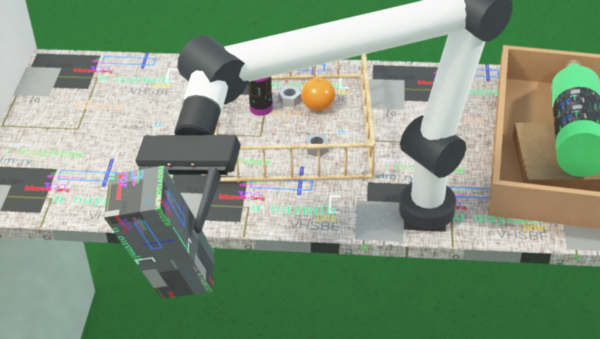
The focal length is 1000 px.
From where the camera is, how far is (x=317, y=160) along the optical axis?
1.748m

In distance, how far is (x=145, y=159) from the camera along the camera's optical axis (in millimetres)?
1357

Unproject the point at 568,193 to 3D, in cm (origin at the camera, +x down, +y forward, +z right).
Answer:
(3.9, 163.7, 44.1)

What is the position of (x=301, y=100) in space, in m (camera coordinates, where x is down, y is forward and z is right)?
(-0.135, 1.942, 0.002)

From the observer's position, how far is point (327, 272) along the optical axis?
266.6cm

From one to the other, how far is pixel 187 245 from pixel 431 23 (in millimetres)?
492

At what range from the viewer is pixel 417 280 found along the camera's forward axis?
2642mm

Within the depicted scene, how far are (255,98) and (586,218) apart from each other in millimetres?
643

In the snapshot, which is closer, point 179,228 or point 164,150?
point 179,228

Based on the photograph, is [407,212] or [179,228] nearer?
[179,228]

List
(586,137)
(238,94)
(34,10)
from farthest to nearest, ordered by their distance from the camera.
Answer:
(34,10) > (586,137) > (238,94)

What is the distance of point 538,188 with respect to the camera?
1645mm

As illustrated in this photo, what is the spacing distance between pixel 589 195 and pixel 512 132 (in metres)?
0.267

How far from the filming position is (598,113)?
1.703m

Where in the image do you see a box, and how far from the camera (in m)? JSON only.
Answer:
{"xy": [159, 232], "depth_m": 1.222}

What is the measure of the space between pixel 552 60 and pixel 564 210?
1.284ft

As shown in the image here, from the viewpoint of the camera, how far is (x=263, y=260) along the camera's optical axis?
8.863 ft

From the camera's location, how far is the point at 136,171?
4.024ft
